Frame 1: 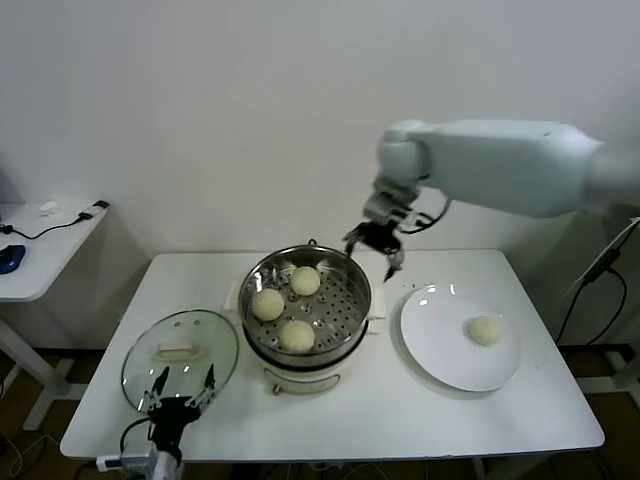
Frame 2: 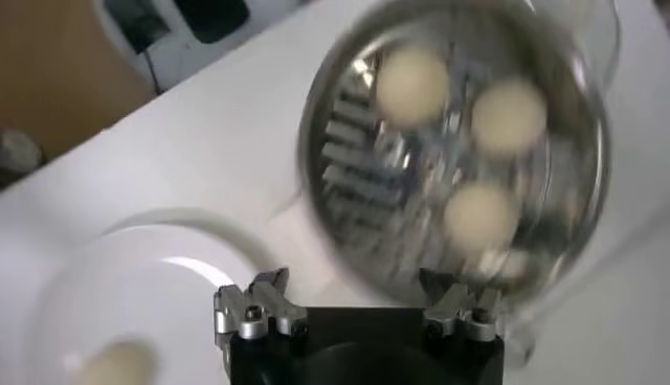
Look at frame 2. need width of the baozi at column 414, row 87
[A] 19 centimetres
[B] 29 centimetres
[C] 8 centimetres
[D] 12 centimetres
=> C
